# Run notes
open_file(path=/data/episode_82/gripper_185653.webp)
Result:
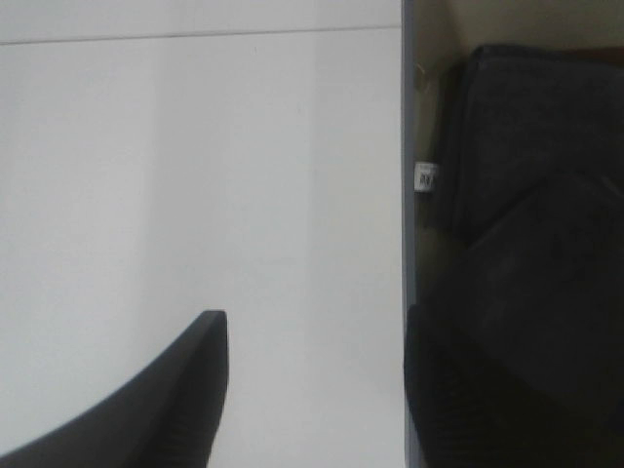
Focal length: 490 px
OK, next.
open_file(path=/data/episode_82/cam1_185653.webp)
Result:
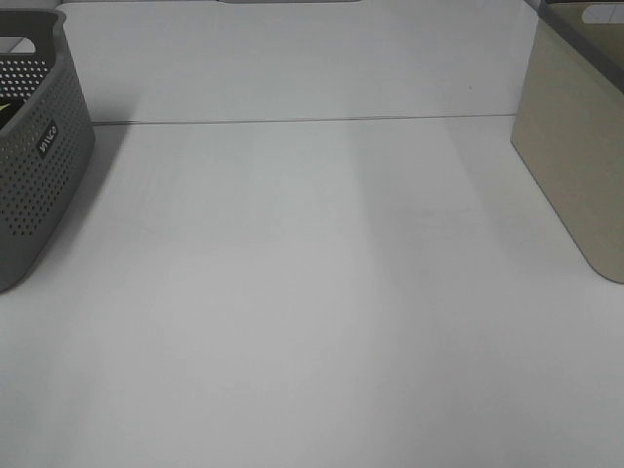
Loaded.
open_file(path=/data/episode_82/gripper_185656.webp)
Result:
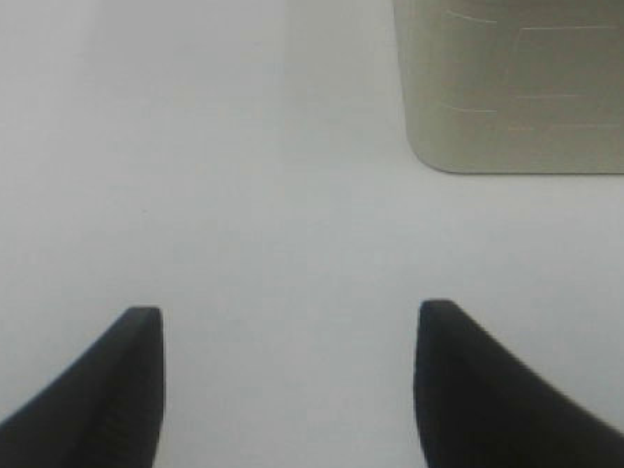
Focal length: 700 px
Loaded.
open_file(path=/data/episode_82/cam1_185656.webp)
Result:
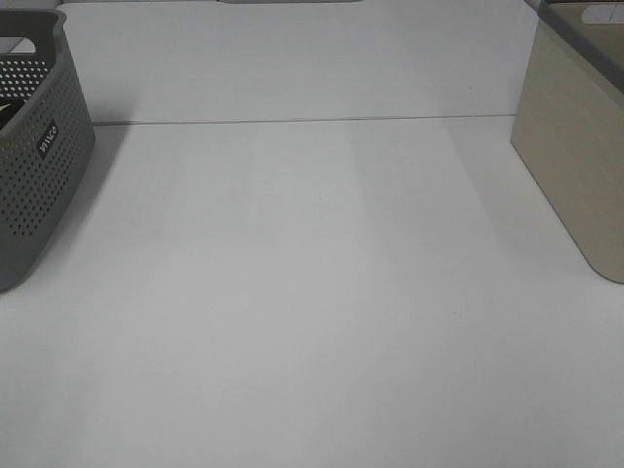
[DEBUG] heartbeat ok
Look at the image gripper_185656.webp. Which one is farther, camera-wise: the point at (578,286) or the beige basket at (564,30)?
the point at (578,286)

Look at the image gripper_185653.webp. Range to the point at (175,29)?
~50.0 centimetres

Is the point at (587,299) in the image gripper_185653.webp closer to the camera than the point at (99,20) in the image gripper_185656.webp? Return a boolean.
true

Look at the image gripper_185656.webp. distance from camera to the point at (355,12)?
~55.9 centimetres

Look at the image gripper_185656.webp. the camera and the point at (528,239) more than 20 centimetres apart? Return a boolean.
true

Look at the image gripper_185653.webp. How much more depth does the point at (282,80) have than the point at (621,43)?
~7.7 centimetres

